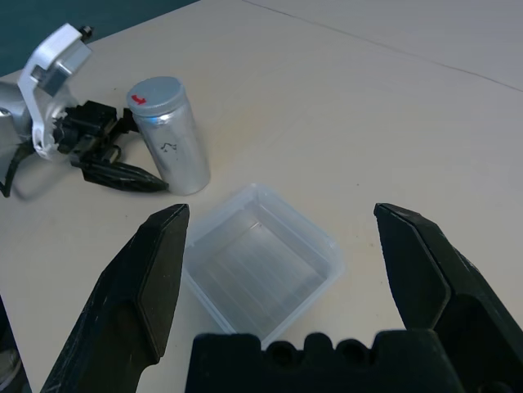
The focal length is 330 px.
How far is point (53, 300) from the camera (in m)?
0.287
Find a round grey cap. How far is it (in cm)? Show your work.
Position in the image: (157, 96)
Edge pixels: (127, 103), (184, 89)
Size in pixels = √((184 - 127)² + (103 - 89)²) = 59 px
Real size ≈ 5.1 cm
Distance from the camera = focal length × real size / size in pixels = 330 × 5.1 / 59 = 28.5 cm
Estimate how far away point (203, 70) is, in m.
0.557
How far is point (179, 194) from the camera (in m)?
0.361
